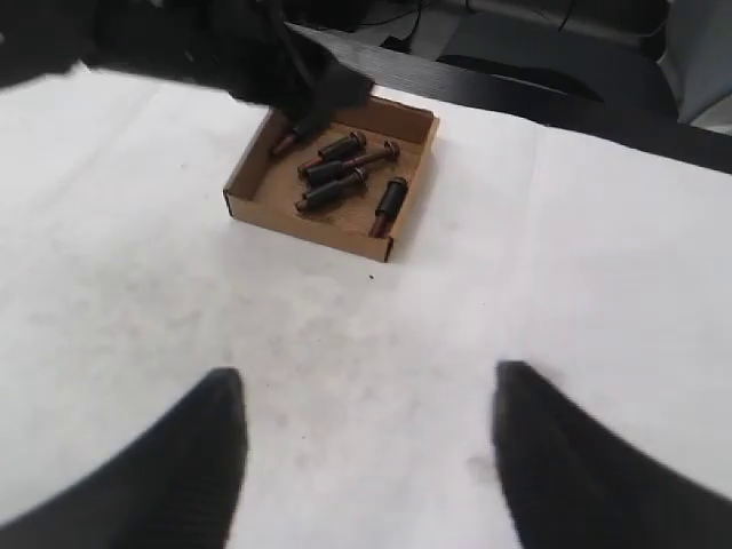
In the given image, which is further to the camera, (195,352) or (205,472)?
(195,352)

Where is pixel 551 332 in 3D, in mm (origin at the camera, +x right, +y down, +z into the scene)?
(153, 68, 466)

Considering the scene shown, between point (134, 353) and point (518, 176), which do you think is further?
point (518, 176)

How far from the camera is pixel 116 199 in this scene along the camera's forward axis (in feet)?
1.698

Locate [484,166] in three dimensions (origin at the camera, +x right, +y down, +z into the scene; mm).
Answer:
(118, -84, 563)

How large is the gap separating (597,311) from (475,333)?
10.9cm

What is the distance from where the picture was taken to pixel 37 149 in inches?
21.50

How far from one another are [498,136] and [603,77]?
657 mm

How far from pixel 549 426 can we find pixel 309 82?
0.299 meters

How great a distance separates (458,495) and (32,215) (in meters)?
0.428

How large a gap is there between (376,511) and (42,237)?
36.1 centimetres

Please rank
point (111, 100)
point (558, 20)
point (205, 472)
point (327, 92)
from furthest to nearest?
point (558, 20)
point (111, 100)
point (327, 92)
point (205, 472)

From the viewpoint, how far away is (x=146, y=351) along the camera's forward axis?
0.439 meters

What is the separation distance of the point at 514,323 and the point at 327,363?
0.159 metres

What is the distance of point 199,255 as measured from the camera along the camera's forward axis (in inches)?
19.25

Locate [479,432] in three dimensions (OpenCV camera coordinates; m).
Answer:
(0.084, 0.135, 0.416)

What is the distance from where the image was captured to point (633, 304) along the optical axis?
484mm

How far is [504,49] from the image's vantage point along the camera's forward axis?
113.7 centimetres

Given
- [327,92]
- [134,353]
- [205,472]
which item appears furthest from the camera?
[134,353]

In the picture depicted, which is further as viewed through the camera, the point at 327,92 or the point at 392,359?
the point at 392,359

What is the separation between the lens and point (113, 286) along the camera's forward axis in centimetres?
46.9

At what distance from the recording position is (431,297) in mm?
478

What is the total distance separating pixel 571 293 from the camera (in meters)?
0.487
